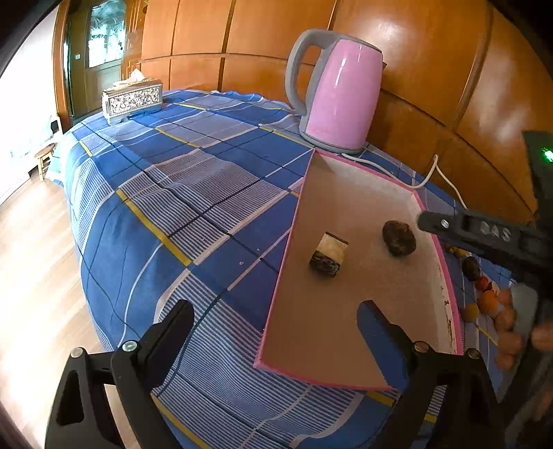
distance the surface at (165, 387) to the surface at (171, 234) (centimeters) = 14
range to the surface at (171, 234) (centimeters) = 18
distance camera to the surface at (385, 275) (centimeters) = 19
